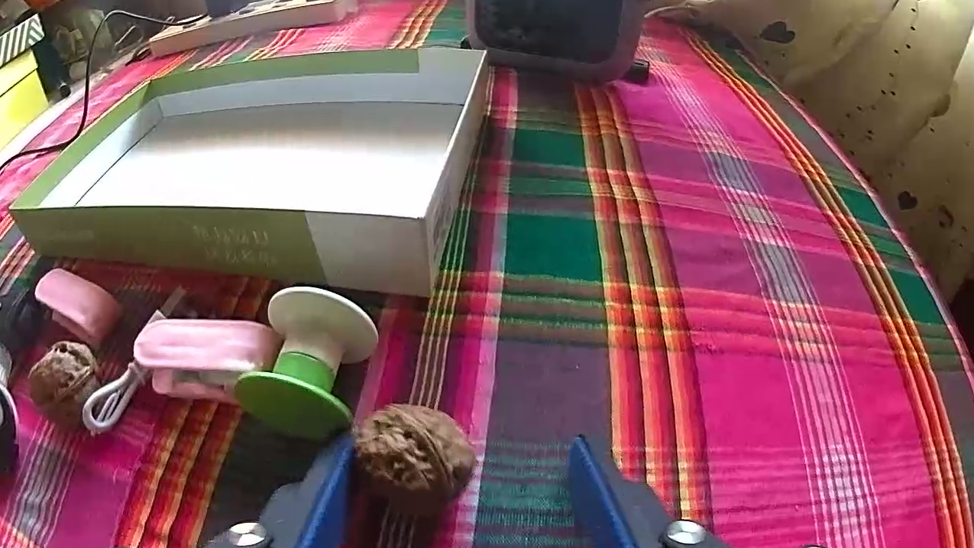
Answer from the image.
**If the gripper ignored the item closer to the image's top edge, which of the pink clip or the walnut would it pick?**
the walnut

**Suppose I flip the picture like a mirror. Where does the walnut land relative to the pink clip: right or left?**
left

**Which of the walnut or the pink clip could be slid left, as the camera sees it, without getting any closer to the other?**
the pink clip

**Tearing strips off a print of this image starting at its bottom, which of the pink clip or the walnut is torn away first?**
the walnut

